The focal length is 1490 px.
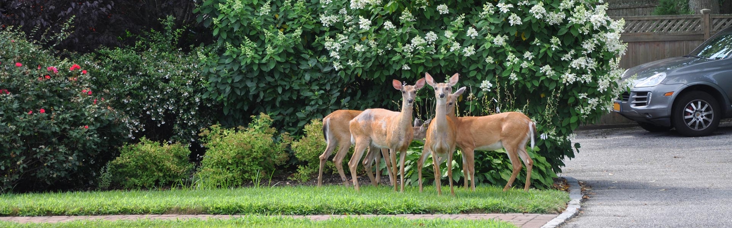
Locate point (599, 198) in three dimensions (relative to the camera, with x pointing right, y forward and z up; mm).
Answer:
(2594, 16531, -940)

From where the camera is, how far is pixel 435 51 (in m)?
19.2

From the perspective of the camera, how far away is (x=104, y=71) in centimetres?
2114

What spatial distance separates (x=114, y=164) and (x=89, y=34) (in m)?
3.45

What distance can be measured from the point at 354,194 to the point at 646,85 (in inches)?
510

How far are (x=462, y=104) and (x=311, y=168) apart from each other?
2.37 metres

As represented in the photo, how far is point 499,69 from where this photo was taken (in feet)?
61.5

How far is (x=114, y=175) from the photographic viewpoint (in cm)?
1925

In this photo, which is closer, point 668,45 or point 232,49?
point 232,49

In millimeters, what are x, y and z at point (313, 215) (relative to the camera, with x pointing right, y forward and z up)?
(-493, 13891, -950)

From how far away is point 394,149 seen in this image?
16.0m

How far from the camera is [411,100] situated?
15.3 meters

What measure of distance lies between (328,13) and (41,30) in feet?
14.2

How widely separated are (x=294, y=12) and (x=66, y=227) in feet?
27.2

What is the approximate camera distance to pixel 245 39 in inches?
803

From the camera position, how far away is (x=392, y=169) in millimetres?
17094

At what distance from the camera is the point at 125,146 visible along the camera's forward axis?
19.5 meters

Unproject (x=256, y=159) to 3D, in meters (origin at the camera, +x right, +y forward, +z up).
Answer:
(-1.40, 19.08, -0.58)

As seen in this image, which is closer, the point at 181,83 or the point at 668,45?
the point at 181,83

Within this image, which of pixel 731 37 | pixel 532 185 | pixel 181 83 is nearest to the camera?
pixel 532 185

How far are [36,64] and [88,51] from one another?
9.90ft

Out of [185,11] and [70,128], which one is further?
[185,11]

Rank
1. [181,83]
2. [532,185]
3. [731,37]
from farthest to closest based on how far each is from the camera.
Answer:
1. [731,37]
2. [181,83]
3. [532,185]
